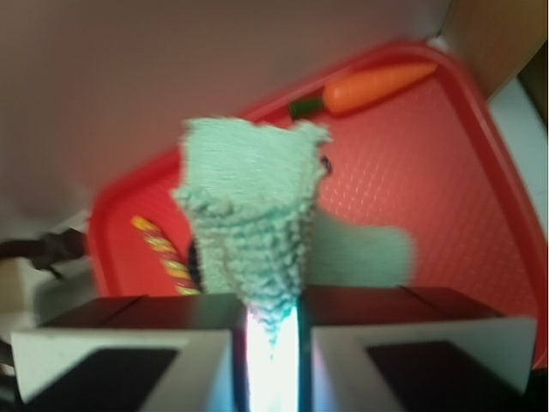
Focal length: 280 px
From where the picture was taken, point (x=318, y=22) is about 18.4 centimetres away.
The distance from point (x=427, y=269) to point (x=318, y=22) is 19.4 centimetres.
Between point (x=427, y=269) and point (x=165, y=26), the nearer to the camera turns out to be point (x=165, y=26).
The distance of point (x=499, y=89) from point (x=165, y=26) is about 23.6 centimetres.
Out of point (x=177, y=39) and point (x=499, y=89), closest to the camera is point (x=177, y=39).
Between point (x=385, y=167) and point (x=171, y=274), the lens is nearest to point (x=385, y=167).
